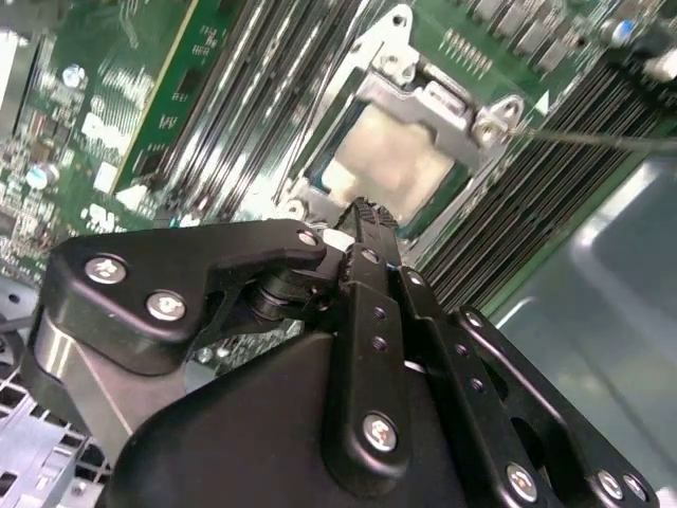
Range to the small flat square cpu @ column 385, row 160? Approx. 16.8 centimeters.
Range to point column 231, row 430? Approx. 5.9 centimeters.
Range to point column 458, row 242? Approx. 19.2 centimeters.
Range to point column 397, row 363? Approx. 8.0 centimeters.
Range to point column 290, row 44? Approx. 15.3 centimeters.
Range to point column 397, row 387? Approx. 7.4 centimeters.
